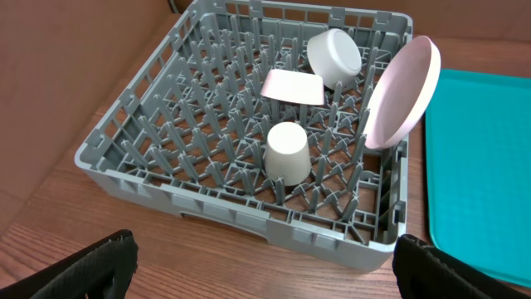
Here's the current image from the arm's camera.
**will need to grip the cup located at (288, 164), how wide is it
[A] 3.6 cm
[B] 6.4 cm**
B

